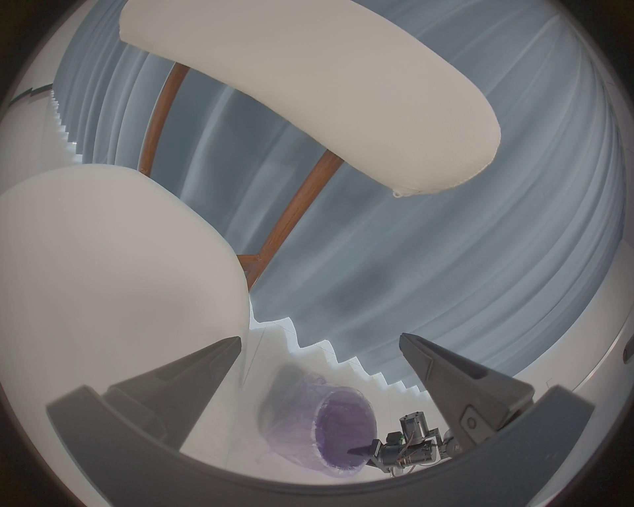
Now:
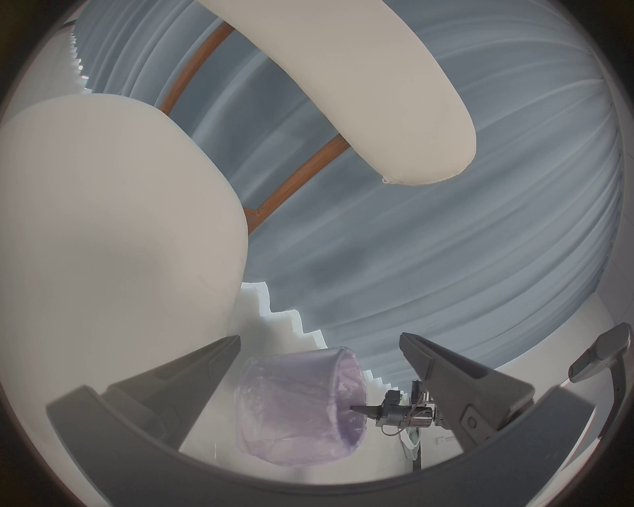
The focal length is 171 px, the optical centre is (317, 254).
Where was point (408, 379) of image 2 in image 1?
hidden
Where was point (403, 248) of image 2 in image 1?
[429, 256]
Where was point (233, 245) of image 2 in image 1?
[231, 309]
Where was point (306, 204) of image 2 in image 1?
[314, 233]
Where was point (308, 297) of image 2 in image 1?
[335, 327]
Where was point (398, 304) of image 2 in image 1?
[434, 316]
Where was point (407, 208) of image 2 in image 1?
[423, 211]
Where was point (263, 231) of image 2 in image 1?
[275, 269]
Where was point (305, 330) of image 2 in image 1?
[340, 359]
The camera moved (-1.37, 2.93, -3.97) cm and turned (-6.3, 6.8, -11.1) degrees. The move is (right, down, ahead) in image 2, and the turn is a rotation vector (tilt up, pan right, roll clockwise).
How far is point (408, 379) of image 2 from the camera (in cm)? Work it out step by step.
In image 1: hidden, so can't triangulate
Depth by eye ≈ 107.3 cm
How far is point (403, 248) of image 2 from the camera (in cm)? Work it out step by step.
In image 1: (429, 256)
Lens distortion: too large to triangulate
Depth by eye ≈ 45.2 cm
